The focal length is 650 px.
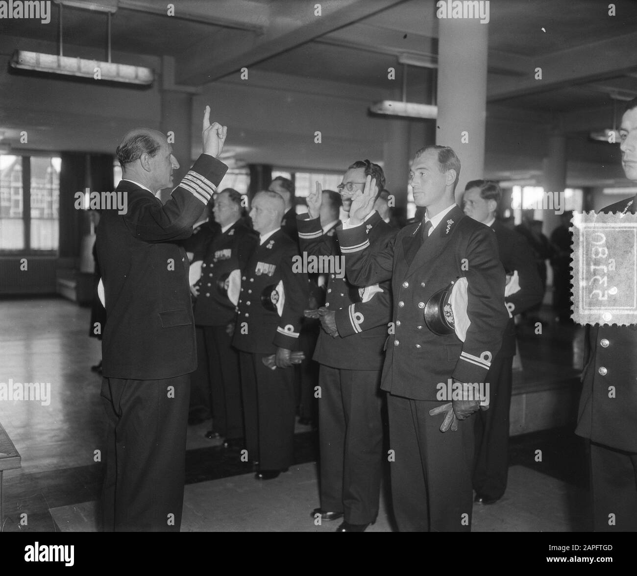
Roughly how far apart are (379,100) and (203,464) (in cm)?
773

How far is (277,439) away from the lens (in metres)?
3.51

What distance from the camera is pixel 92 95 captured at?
26.9 feet

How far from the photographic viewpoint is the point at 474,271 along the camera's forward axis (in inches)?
85.7

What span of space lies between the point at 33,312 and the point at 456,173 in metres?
9.99

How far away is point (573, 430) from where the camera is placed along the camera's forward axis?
4.50 metres

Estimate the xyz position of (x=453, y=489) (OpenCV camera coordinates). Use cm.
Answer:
(47, 70, 225)

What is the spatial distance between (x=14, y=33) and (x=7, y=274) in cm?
714

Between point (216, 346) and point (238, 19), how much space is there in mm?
3482

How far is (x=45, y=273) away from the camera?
13.4 m

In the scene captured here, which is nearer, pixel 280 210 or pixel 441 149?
pixel 441 149

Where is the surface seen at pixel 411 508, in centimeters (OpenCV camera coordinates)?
(34, 79, 233)

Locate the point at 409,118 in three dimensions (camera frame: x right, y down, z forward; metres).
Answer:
(1.14, -2.11, 8.09)

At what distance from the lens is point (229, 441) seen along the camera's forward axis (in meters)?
4.04

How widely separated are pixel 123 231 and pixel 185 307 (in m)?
0.34

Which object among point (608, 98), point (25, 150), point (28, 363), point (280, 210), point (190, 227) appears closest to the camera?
point (190, 227)

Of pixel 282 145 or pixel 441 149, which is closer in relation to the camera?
pixel 441 149

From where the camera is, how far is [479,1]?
464 centimetres

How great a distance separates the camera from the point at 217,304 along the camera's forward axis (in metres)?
4.15

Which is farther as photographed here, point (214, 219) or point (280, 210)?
point (214, 219)

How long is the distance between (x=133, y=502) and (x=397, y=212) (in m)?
5.46

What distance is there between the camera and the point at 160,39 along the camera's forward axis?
7.32 meters

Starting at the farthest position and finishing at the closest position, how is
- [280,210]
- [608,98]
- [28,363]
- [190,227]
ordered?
[608,98] > [28,363] > [280,210] > [190,227]
